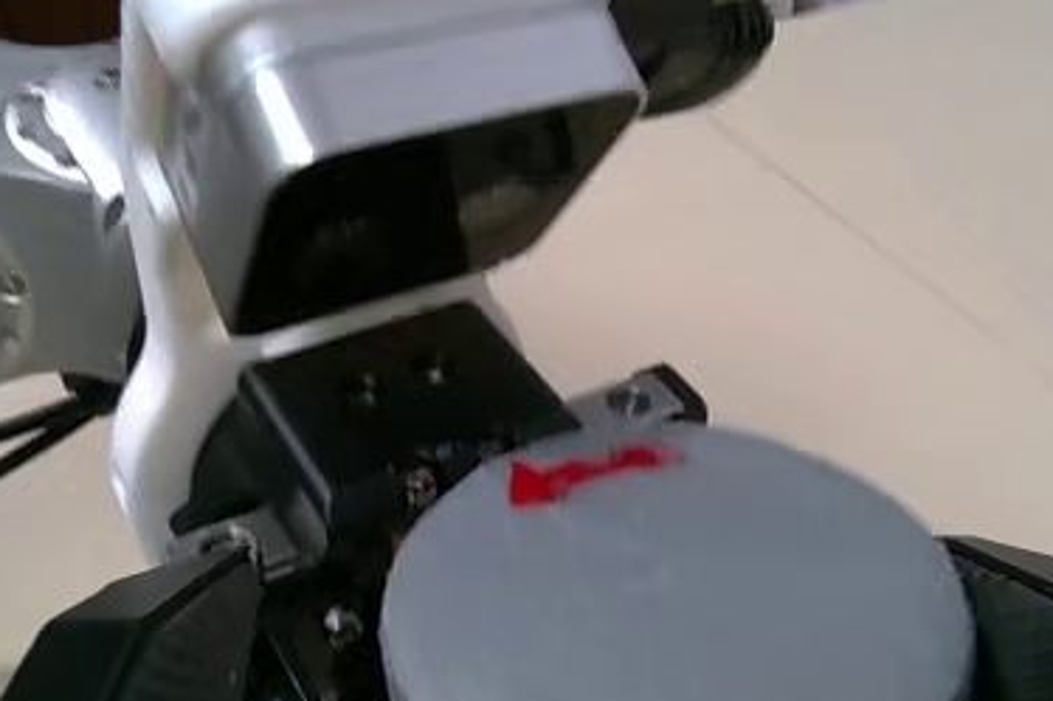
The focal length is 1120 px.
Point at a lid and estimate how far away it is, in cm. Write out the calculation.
Pixel: (671, 637)
Edge pixels: (387, 661), (969, 661)
Size in the image = 969 − 387 = 582 px
Physical size ≈ 4.4 cm
Depth = focal length × physical size ÷ size in the image = 1120 × 4.4 ÷ 582 = 8.5 cm
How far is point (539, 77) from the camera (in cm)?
10.1
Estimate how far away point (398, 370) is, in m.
0.140
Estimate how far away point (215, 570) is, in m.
0.093
